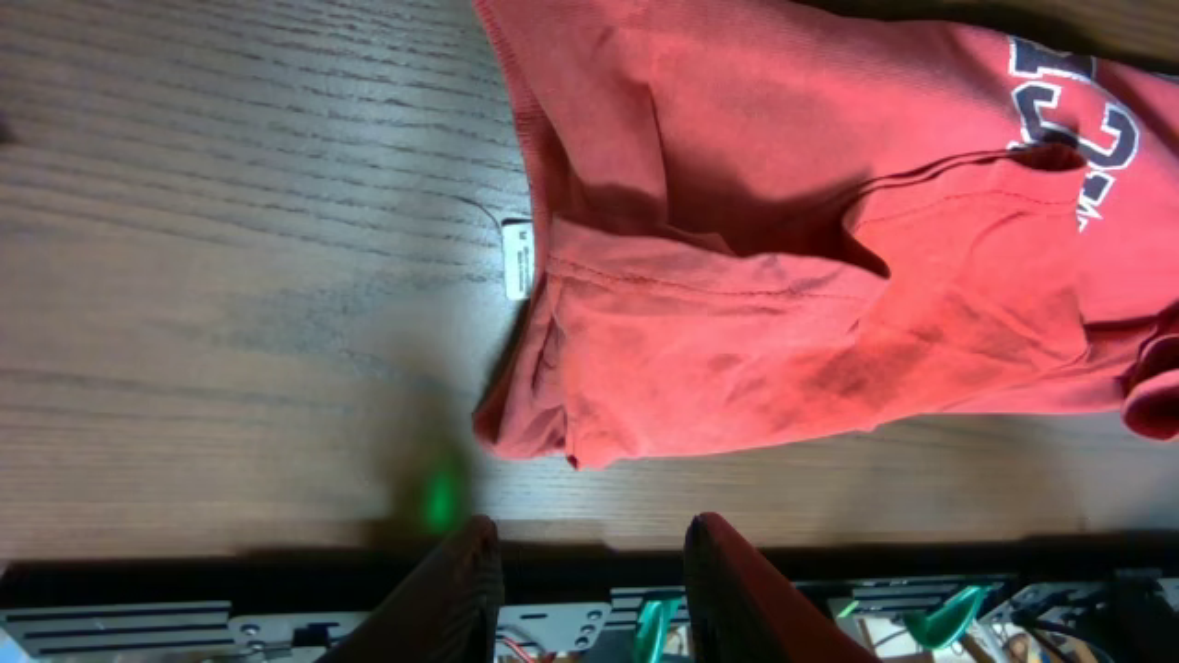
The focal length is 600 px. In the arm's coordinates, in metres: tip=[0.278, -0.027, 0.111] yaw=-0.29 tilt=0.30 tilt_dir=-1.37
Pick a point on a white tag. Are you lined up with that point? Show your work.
White tag: pixel (518, 229)
Going straight down, the gripper lands at: (537, 200)
Gap right in the picture ≈ -0.006 m
Gap up in the picture ≈ -0.018 m
Picture right, in the arm's axes = (cos(yaw), sin(yaw)) = (cos(-0.29), sin(-0.29)) = (0.958, -0.286)
Picture up, in the arm's axes = (-sin(yaw), cos(yaw)) = (0.286, 0.958)
Move = gap right · picture right + gap up · picture up = -0.006 · (0.958, -0.286) + (-0.018) · (0.286, 0.958) = (-0.011, -0.016) m
Target = tip + move = (0.278, -0.027) + (-0.011, -0.016) = (0.267, -0.043) m
Distance to move = √((-0.011)² + (-0.016)²) = 0.019 m
Lined up (within 0.02 m)? 0.019 < 0.02, so yes
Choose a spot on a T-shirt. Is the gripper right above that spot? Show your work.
T-shirt: pixel (857, 201)
Going straight down, the gripper lands at: (537, 200)
Gap right in the picture ≈ 0.102 m
Gap up in the picture ≈ -0.005 m
Picture right, in the arm's axes = (cos(yaw), sin(yaw)) = (cos(-0.29), sin(-0.29)) = (0.958, -0.286)
Picture up, in the arm's axes = (-sin(yaw), cos(yaw)) = (0.286, 0.958)
Move = gap right · picture right + gap up · picture up = 0.102 · (0.958, -0.286) + (-0.005) · (0.286, 0.958) = (0.096, -0.034) m
Target = tip + move = (0.278, -0.027) + (0.096, -0.034) = (0.374, -0.061) m
Distance to move = √(0.096² + (-0.034)²) = 0.102 m
Lined up (within 0.02 m)? 0.102 ≥ 0.02, so no
